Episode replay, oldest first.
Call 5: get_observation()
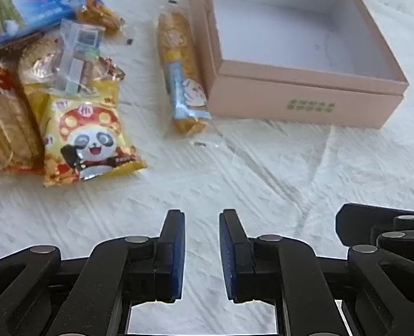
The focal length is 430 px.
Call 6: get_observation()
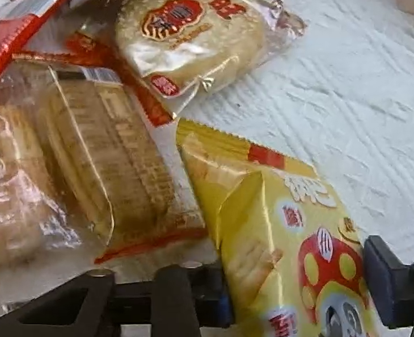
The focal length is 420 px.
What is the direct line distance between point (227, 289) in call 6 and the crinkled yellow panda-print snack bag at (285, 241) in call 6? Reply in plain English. The estimated distance from the crinkled yellow panda-print snack bag at (285, 241) in call 6 to point (227, 289) in call 6 is 2.1 centimetres.
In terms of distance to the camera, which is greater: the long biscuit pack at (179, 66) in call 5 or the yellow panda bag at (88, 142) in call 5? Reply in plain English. Between the yellow panda bag at (88, 142) in call 5 and the long biscuit pack at (179, 66) in call 5, the one that lies farther from the camera is the long biscuit pack.
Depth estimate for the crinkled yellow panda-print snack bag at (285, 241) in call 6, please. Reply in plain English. The depth of the crinkled yellow panda-print snack bag at (285, 241) in call 6 is 11.1 centimetres.
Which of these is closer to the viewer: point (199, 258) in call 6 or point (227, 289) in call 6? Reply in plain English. Looking at point (199, 258) in call 6 and point (227, 289) in call 6, the camera sits closer to point (227, 289) in call 6.
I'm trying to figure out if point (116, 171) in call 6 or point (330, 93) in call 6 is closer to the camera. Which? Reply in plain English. Of point (116, 171) in call 6 and point (330, 93) in call 6, the shallower in depth is point (116, 171) in call 6.
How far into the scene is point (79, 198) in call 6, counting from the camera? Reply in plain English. The depth at point (79, 198) in call 6 is 15.3 centimetres.
